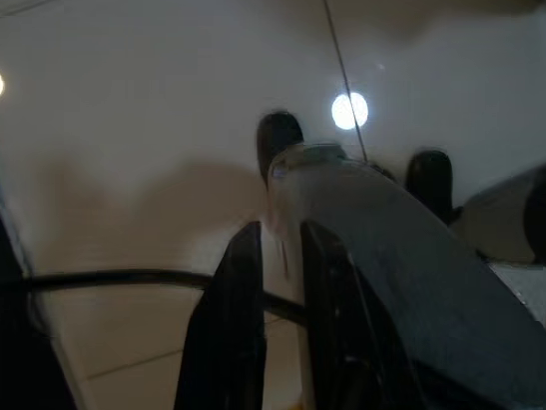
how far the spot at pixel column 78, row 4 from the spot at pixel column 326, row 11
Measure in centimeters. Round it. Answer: Just about 35 centimeters.
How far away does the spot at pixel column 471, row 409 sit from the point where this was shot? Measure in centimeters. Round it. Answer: Around 9 centimeters.
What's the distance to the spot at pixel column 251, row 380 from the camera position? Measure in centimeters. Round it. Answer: Roughly 7 centimeters from the viewpoint.
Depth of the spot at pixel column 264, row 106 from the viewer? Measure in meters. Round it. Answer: Its depth is about 0.59 meters.
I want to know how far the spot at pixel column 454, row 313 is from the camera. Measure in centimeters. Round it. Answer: The camera is 11 centimeters from the spot at pixel column 454, row 313.
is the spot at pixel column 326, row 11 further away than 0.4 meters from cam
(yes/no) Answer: Yes.
